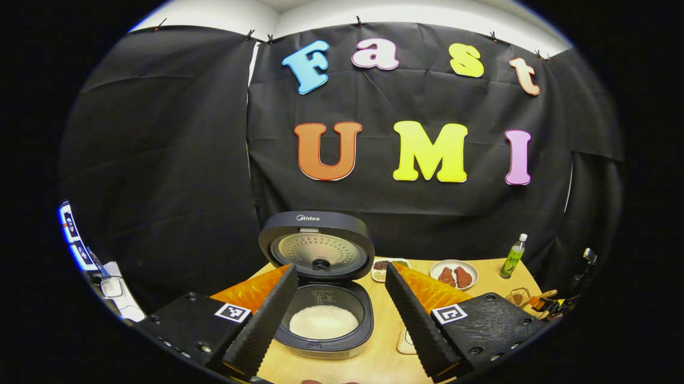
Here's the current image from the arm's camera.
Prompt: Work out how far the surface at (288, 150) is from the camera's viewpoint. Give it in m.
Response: 0.861 meters.

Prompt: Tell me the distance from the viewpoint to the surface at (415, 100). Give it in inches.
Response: 26.9 inches.

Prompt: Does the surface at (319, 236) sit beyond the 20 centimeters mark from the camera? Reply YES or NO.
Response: YES.

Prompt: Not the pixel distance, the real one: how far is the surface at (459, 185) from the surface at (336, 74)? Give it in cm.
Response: 81.4 centimeters.

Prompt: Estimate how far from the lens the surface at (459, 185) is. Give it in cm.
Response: 72.1 centimeters.

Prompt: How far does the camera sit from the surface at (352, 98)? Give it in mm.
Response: 758 millimeters.

